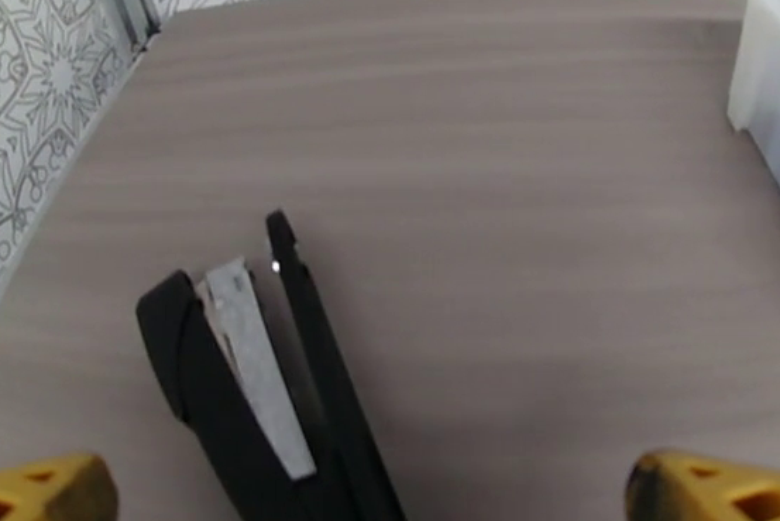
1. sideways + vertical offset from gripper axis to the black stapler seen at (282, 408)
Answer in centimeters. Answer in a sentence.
It's 2.6 cm to the left and 5.1 cm down in the gripper's frame.
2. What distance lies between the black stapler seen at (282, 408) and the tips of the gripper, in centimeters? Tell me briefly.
9.1 cm, roughly.
